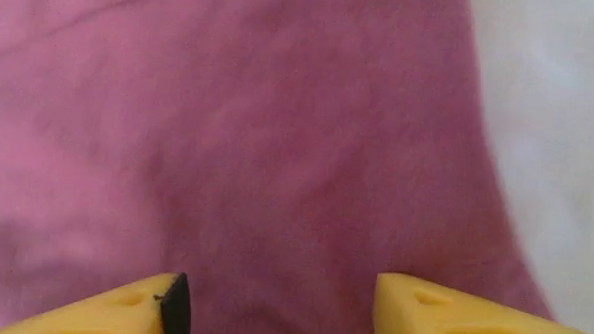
1. Estimate the sideways and vertical offset of the maroon cloth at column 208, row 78 from the gripper's line of sight. Answer in centimetres. Reply in plain English.
Pointing the fingers straight at the maroon cloth calls for a shift of 1.6 centimeters left and 3.4 centimeters up.
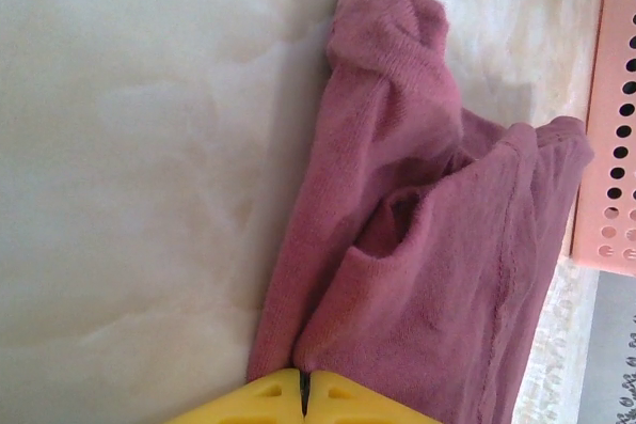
2. Estimate the sideways and vertical offset of the cloth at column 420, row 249 from the gripper's line of sight. Answer in centimetres. Reply in plain English.
Pointing the fingers straight at the cloth calls for a shift of 3.0 centimeters right and 2.2 centimeters up.
